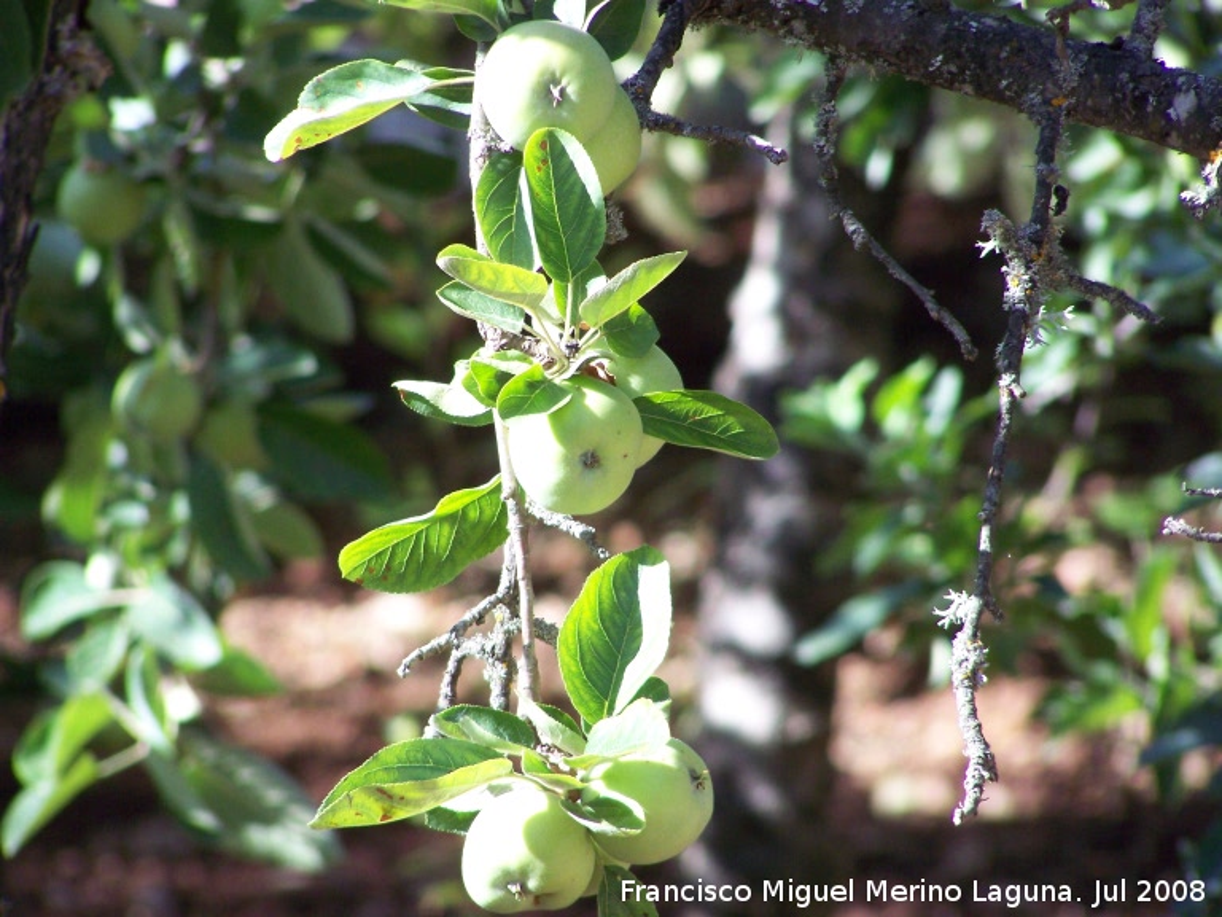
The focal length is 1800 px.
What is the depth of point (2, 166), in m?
0.888
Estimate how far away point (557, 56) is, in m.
0.667
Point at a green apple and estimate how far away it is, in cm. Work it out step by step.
Pixel: (546, 81)
Endpoints: (476, 83), (614, 80)
Apparent size = √((614 - 476)² + (83 - 80)²) = 138 px
Physical size ≈ 5.2 cm
Distance = focal length · physical size / apparent size = 1800 · 5.2 / 138 = 67.8 cm
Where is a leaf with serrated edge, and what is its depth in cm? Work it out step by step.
Pixel: (406, 796)
Endpoints: (311, 822), (513, 766)
Apparent size = √((513 - 311)² + (822 - 766)²) = 210 px
Physical size ≈ 7.4 cm
Distance = focal length · physical size / apparent size = 1800 · 7.4 / 210 = 63.4 cm
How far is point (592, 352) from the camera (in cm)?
69.4
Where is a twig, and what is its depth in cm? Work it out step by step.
Pixel: (850, 217)
Endpoints: (825, 67), (965, 357)
Apparent size = √((965 - 825)² + (357 - 67)²) = 322 px
Physical size ≈ 13.2 cm
Distance = focal length · physical size / apparent size = 1800 · 13.2 / 322 = 73.8 cm
